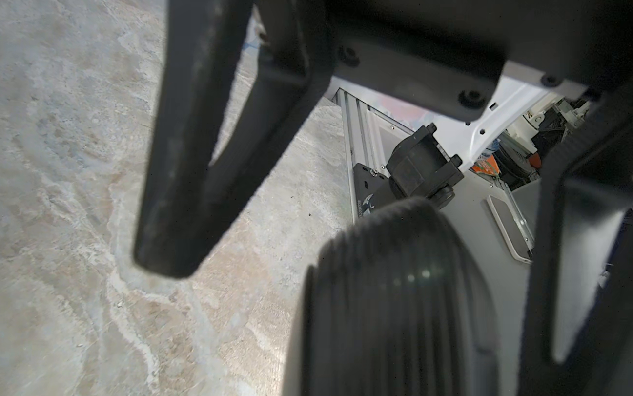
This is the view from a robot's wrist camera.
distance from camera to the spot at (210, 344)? approx. 0.277 metres
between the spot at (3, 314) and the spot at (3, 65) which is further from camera the spot at (3, 65)
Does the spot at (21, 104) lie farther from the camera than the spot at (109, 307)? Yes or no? yes
